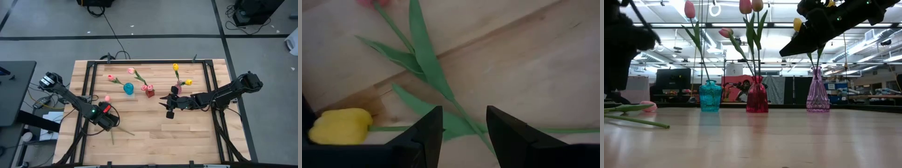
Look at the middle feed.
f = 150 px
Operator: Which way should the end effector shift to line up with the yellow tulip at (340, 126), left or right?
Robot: Left.
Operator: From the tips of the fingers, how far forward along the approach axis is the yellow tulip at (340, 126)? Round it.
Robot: 0.03 meters.
